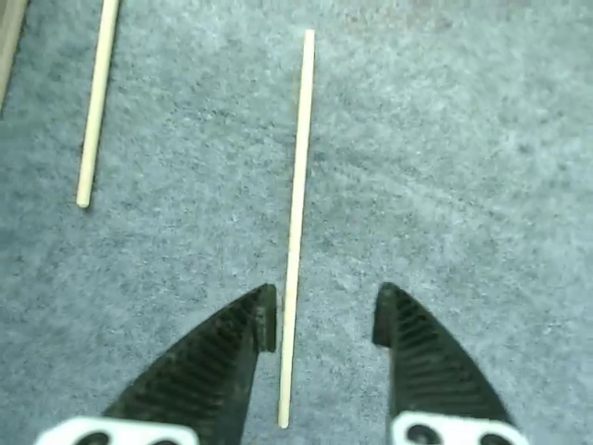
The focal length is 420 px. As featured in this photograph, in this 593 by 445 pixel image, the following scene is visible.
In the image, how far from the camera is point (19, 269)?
21.6 centimetres

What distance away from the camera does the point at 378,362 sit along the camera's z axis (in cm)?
21.2

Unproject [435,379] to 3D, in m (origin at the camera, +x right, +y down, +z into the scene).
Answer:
(0.028, 0.033, 0.090)

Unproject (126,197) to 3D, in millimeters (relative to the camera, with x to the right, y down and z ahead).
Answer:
(-88, -13, 205)

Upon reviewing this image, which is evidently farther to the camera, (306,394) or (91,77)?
(306,394)

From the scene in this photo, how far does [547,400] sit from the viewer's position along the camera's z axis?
21.0 centimetres

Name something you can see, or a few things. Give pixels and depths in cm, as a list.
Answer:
- chopstick [296, 222]: 20.2 cm

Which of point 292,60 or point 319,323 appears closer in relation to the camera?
point 292,60

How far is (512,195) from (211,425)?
0.171 metres

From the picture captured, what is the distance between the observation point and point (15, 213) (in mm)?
211

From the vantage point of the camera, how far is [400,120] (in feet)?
0.630

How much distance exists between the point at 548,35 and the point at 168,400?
0.669 feet

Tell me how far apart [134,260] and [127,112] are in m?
0.072

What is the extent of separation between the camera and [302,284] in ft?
0.680

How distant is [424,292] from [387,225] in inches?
1.50

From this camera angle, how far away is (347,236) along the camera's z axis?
0.202 meters

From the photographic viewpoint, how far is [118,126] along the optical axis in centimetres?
20.0

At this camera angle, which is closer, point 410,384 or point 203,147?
point 410,384
